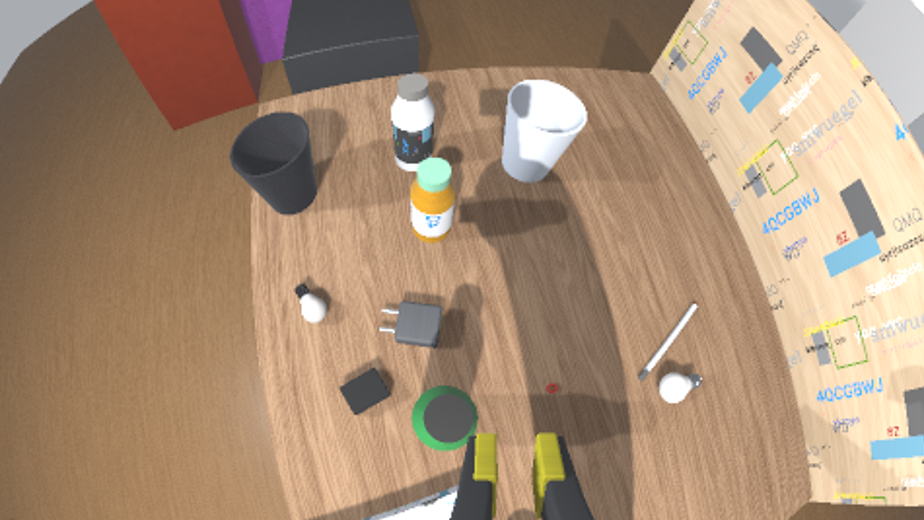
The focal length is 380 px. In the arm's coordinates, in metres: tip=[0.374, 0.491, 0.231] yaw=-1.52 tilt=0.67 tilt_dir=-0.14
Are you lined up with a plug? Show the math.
Plug: pixel (417, 324)
Going straight down, the gripper lands at: (469, 436)
Offset right in the picture ≈ -0.044 m
Offset up in the picture ≈ 0.100 m
Picture right, in the arm's axes = (cos(yaw), sin(yaw)) = (cos(-1.52), sin(-1.52)) = (0.051, -0.999)
Picture up, in the arm's axes = (-sin(yaw), cos(yaw)) = (0.999, 0.051)
Move = offset right × picture right + offset up × picture up = -0.044 × (0.051, -0.999) + 0.100 × (0.999, 0.051) = (0.098, 0.049) m
New position = tip + move = (0.374, 0.491) + (0.098, 0.049) = (0.472, 0.540) m
Distance to move = √(0.098² + 0.049²) = 0.110 m
Lined up (within 0.02 m)? 0.110 ≥ 0.02, so no
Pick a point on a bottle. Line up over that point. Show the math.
Bottle: pixel (444, 417)
Going straight down, the gripper lands at: (469, 436)
Offset right in the picture ≈ -0.019 m
Offset up in the picture ≈ 0.013 m
Picture right, in the arm's axes = (cos(yaw), sin(yaw)) = (cos(-1.52), sin(-1.52)) = (0.051, -0.999)
Picture up, in the arm's axes = (-sin(yaw), cos(yaw)) = (0.999, 0.051)
Move = offset right × picture right + offset up × picture up = -0.019 × (0.051, -0.999) + 0.013 × (0.999, 0.051) = (0.012, 0.020) m
New position = tip + move = (0.374, 0.491) + (0.012, 0.020) = (0.386, 0.511) m
Distance to move = √(0.012² + 0.020²) = 0.023 m
Lined up already (within 0.02 m)? 0.023 ≥ 0.02, so no
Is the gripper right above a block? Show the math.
Block: pixel (364, 392)
Going straight down, the gripper lands at: (469, 436)
Offset right in the picture ≈ -0.091 m
Offset up in the picture ≈ 0.032 m
Picture right, in the arm's axes = (cos(yaw), sin(yaw)) = (cos(-1.52), sin(-1.52)) = (0.051, -0.999)
Picture up, in the arm's axes = (-sin(yaw), cos(yaw)) = (0.999, 0.051)
Move = offset right × picture right + offset up × picture up = -0.091 × (0.051, -0.999) + 0.032 × (0.999, 0.051) = (0.027, 0.093) m
New position = tip + move = (0.374, 0.491) + (0.027, 0.093) = (0.401, 0.584) m
Distance to move = √(0.027² + 0.093²) = 0.097 m
Lined up (within 0.02 m)? 0.097 ≥ 0.02, so no
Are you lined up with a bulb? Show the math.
Bulb: pixel (310, 304)
Going straight down, the gripper lands at: (469, 436)
Offset right in the picture ≈ -0.152 m
Offset up in the picture ≈ 0.111 m
Picture right, in the arm's axes = (cos(yaw), sin(yaw)) = (cos(-1.52), sin(-1.52)) = (0.051, -0.999)
Picture up, in the arm's axes = (-sin(yaw), cos(yaw)) = (0.999, 0.051)
Move = offset right × picture right + offset up × picture up = -0.152 × (0.051, -0.999) + 0.111 × (0.999, 0.051) = (0.103, 0.158) m
New position = tip + move = (0.374, 0.491) + (0.103, 0.158) = (0.477, 0.649) m
Distance to move = √(0.103² + 0.158²) = 0.189 m
Lined up (within 0.02 m)? 0.189 ≥ 0.02, so no
